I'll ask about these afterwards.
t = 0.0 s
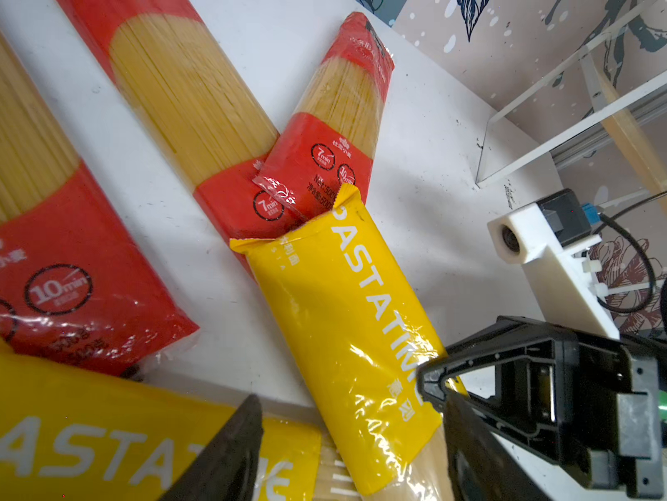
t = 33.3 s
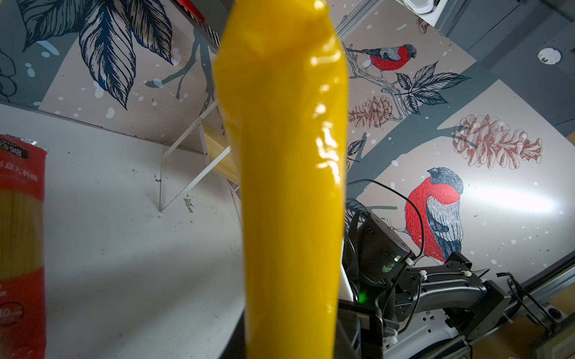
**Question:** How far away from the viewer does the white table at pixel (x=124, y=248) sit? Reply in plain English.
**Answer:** 0.347 m.

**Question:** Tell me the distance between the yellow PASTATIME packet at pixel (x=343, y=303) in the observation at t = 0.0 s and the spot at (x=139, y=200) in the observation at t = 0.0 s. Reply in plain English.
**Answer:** They're about 0.138 m apart.

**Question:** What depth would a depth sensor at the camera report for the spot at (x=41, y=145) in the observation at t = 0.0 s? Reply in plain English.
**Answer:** 0.146 m from the camera.

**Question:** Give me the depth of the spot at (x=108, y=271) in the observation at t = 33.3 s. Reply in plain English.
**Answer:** I'd estimate 0.307 m.

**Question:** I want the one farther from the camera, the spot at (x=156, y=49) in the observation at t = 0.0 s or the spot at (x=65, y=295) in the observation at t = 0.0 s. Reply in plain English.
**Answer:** The spot at (x=156, y=49) in the observation at t = 0.0 s is farther.

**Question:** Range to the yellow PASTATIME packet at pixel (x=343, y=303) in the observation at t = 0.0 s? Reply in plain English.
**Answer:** Somewhere near 0.171 m.

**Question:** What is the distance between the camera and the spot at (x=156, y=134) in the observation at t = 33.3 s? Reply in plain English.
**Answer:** It's 0.637 m away.

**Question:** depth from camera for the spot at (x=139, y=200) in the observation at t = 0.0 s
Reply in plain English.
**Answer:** Maybe 0.180 m.

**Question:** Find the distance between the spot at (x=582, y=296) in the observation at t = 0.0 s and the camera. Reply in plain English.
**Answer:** Roughly 0.153 m.

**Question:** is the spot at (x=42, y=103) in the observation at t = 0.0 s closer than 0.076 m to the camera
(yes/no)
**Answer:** No.

